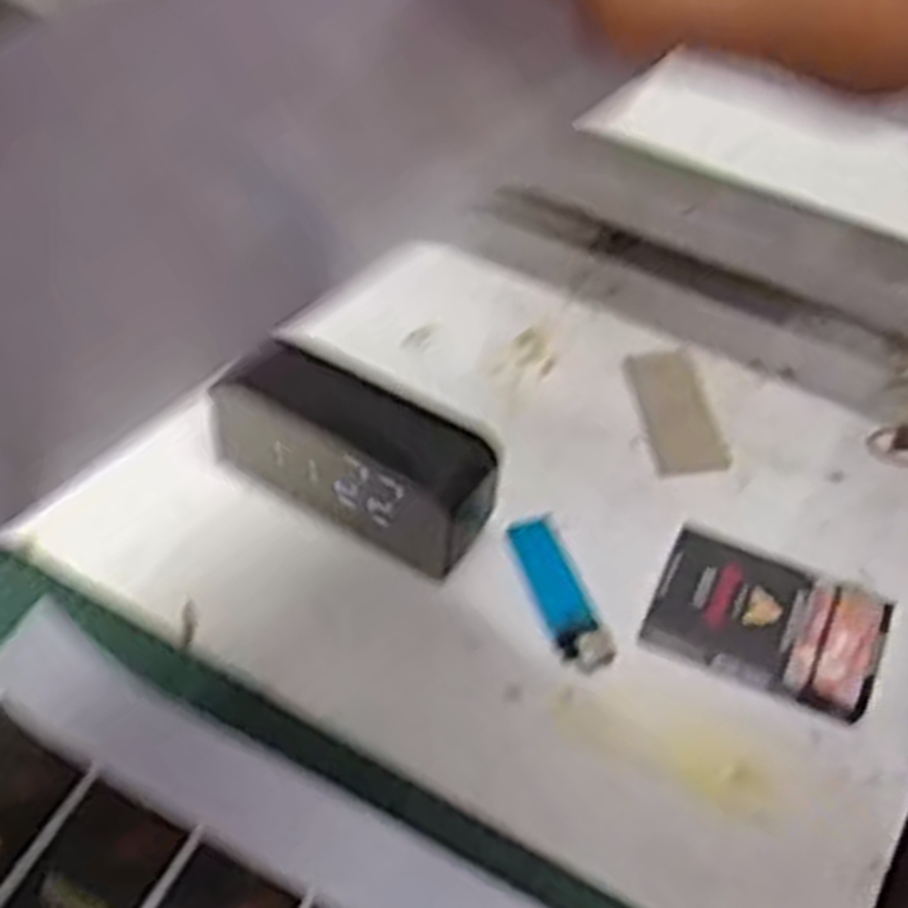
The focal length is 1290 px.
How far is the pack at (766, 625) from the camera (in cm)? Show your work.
Opposite edges: (658, 582), (879, 665)
Real size ~ 10.7 cm
Size in the image = sqrt((879 - 658)**2 + (665 - 582)**2) = 236 px
Depth = focal length * real size / size in the image = 1290 * 10.7 / 236 = 58.5 cm
